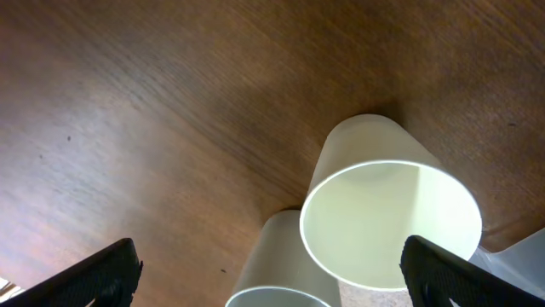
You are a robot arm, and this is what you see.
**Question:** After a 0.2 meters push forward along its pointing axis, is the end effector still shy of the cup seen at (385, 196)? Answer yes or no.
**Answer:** no

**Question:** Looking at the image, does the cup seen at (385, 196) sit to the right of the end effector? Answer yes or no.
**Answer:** yes

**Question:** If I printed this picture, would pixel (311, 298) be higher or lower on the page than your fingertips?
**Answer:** lower

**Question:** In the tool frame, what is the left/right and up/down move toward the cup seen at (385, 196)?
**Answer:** right 0.076 meters and down 0.036 meters

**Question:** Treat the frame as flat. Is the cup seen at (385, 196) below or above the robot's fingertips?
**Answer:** above

